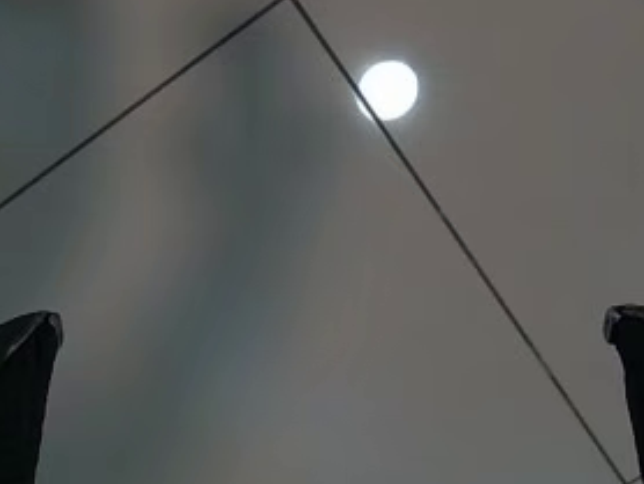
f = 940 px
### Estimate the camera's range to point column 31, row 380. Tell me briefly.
It's roughly 0.101 m from the lens.

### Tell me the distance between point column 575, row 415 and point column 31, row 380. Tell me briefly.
0.745 m

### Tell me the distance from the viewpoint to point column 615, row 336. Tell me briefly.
Around 0.125 m.

